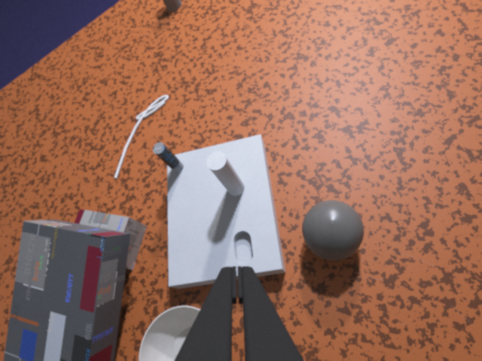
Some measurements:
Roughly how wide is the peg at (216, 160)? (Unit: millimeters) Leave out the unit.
19
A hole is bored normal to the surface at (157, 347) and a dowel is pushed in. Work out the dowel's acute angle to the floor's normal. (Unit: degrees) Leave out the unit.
58
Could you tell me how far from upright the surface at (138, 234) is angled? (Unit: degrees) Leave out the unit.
0
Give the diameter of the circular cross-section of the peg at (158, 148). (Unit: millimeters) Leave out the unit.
14
